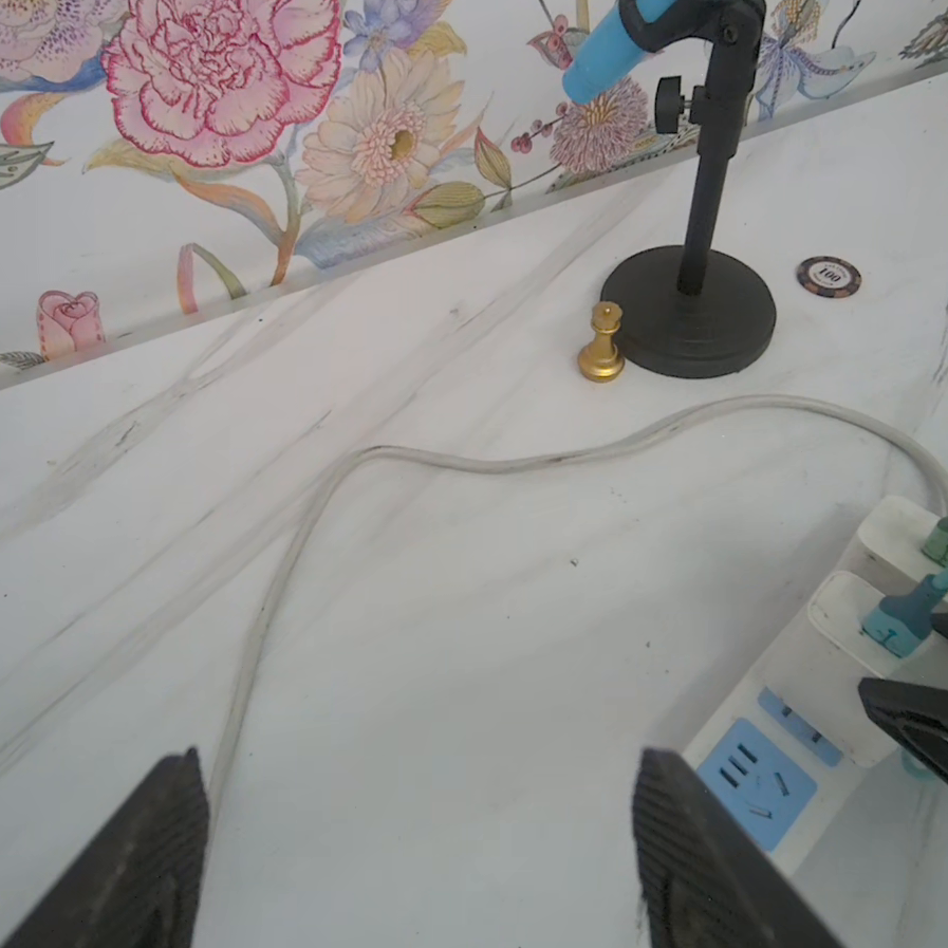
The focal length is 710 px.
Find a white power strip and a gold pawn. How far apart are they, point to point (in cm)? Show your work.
White power strip: pixel (787, 745), depth ≈ 28.2 cm
Gold pawn: pixel (597, 358), depth ≈ 44.9 cm
Gap in the image plane ≈ 15.5 cm
Depth gap = 44.9 - 28.2 = 16.7 cm
Distance = sqrt(gap in the image plane^2 + depth gap^2) = sqrt(15.5^2 + 16.7^2) = 22.8 cm
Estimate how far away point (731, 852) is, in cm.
7.4
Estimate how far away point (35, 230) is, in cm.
48.2
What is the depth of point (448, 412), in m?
0.45
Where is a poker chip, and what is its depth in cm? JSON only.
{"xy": [830, 274], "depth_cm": 49.7}
